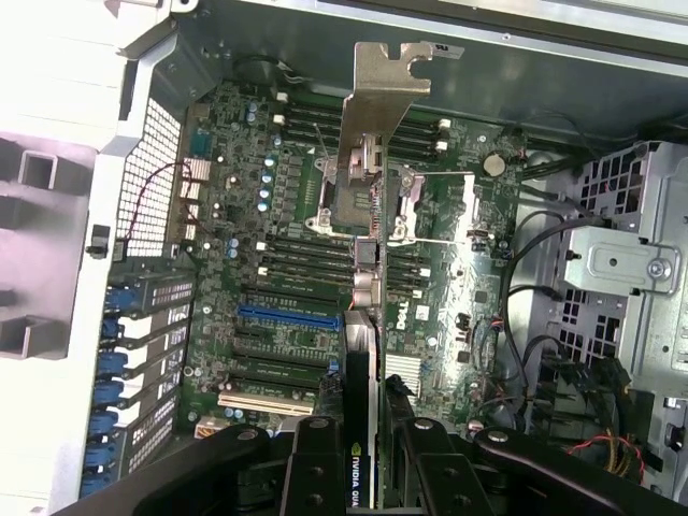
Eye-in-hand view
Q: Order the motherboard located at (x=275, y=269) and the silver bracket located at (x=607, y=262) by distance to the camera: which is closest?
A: The silver bracket
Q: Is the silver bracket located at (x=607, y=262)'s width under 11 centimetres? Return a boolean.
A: True
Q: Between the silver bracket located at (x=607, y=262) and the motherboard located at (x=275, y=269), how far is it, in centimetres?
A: 27 centimetres
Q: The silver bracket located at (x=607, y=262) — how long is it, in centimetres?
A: 9 centimetres
